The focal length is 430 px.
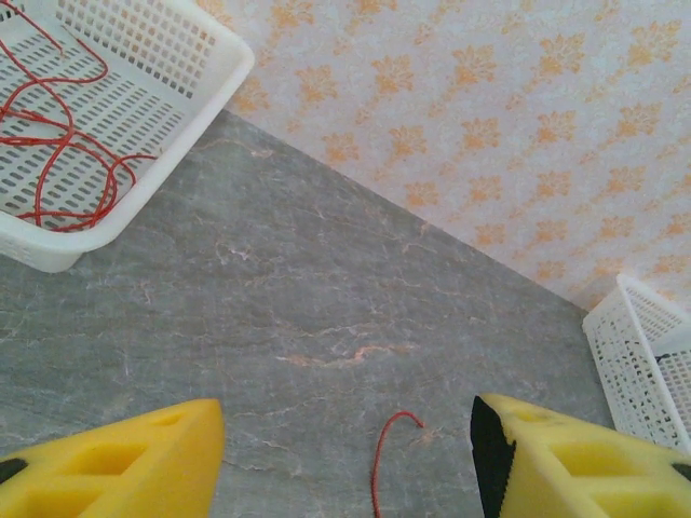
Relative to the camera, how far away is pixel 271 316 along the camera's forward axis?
43.1cm

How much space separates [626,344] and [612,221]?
191mm

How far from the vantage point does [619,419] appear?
63.3 cm

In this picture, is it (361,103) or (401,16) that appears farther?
(361,103)

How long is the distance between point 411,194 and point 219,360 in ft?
1.29

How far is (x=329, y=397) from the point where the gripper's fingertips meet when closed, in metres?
0.34

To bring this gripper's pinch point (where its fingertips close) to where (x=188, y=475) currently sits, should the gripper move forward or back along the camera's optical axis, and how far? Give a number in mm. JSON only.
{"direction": "back", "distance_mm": 17}

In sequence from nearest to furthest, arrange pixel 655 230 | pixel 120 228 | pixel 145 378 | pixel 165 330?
pixel 120 228
pixel 145 378
pixel 165 330
pixel 655 230

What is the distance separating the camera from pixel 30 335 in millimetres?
312

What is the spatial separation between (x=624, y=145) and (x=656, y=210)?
0.469ft

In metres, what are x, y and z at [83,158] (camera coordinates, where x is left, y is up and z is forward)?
(0.249, 0.099, 0.408)

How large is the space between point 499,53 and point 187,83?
36.9 cm

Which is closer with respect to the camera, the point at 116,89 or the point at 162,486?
the point at 162,486

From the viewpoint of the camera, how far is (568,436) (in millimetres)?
70

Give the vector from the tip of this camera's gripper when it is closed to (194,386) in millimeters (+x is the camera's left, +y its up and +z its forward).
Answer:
(123, -72, 261)

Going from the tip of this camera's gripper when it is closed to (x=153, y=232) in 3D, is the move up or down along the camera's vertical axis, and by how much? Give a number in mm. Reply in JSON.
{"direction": "up", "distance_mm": 61}

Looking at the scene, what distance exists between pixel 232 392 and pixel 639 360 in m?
0.59

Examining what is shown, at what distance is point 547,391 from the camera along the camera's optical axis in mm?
607

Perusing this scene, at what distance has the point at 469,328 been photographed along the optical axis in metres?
0.59

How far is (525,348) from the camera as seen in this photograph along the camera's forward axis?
0.63 m

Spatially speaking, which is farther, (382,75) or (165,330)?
(382,75)

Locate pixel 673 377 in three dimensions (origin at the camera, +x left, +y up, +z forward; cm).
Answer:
(-61.5, -21.6, 77.7)

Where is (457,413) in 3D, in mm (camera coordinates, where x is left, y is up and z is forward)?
(-136, -179, 492)

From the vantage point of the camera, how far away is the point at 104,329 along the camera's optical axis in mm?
341

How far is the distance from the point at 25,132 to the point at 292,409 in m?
0.36

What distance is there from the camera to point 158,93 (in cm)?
50.6

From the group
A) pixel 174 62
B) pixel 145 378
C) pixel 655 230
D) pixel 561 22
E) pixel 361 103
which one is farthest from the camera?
pixel 655 230
